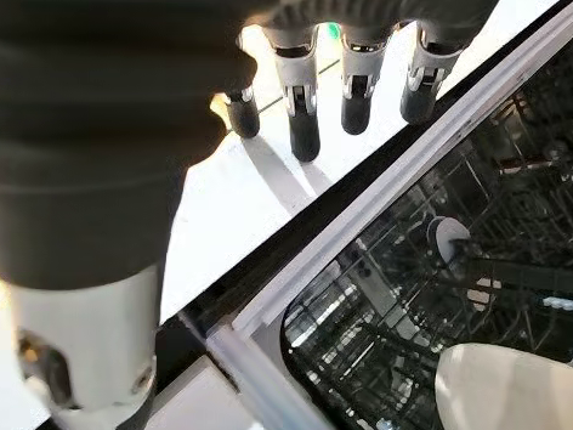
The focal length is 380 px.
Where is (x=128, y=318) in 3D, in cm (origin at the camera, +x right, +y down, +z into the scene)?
(-2.8, 1.8, 6.9)

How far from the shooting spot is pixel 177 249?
0.158m

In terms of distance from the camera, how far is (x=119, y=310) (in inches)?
2.62

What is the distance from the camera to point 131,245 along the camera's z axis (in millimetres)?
62

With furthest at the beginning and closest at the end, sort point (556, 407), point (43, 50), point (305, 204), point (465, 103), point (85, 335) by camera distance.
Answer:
1. point (465, 103)
2. point (305, 204)
3. point (556, 407)
4. point (85, 335)
5. point (43, 50)

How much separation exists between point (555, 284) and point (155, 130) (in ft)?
1.264

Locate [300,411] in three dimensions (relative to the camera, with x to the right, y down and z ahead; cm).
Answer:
(0.7, 10.0, 19.2)

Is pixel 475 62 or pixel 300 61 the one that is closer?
pixel 300 61

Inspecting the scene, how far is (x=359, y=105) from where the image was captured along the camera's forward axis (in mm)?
157

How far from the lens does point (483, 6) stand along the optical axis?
86 mm

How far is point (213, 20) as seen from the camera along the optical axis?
0.055 m

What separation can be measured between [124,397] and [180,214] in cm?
9.1

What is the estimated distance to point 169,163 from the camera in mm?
60

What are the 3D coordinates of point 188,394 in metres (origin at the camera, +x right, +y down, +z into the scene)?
(-0.042, 0.078, 0.167)

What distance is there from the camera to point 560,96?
18.86 inches

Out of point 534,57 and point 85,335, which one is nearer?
point 85,335

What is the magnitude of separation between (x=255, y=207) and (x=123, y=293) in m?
0.110

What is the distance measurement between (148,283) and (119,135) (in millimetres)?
28

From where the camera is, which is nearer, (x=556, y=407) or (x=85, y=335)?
(x=85, y=335)

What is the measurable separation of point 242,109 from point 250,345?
0.107m

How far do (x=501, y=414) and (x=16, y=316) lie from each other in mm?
163

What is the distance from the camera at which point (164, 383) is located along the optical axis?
16.3cm

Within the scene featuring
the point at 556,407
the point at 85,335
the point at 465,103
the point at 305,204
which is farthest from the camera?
the point at 465,103
